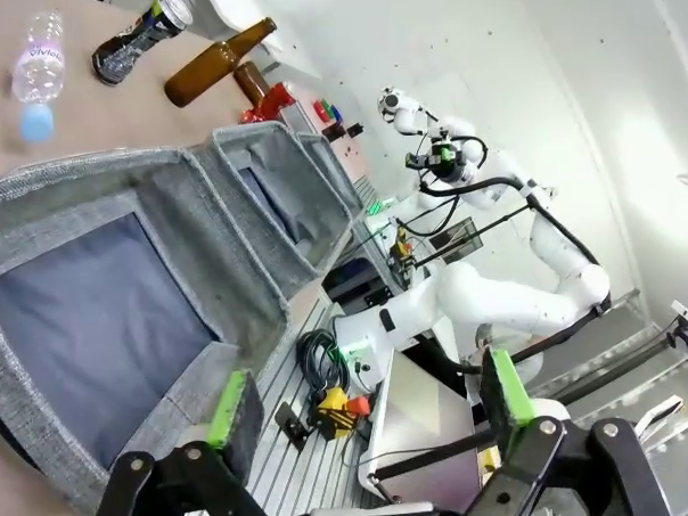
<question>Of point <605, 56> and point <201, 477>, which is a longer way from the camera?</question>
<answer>point <605, 56></answer>
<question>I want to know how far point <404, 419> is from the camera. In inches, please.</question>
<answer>39.2</answer>
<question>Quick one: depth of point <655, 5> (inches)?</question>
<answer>51.0</answer>
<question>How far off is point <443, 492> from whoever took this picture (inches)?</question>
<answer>32.3</answer>
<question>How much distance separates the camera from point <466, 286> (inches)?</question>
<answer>34.4</answer>
